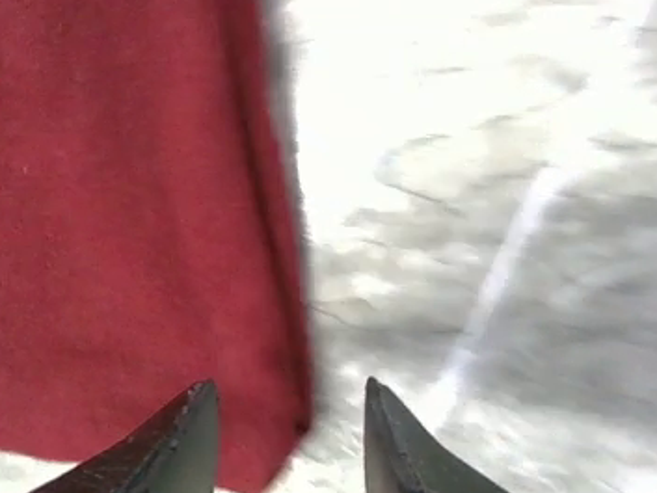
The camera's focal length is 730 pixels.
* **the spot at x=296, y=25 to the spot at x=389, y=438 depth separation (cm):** 3
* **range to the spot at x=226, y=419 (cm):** 18
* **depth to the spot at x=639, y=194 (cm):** 13
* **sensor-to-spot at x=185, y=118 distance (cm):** 14
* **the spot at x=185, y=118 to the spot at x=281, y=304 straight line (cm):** 5
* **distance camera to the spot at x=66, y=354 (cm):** 18
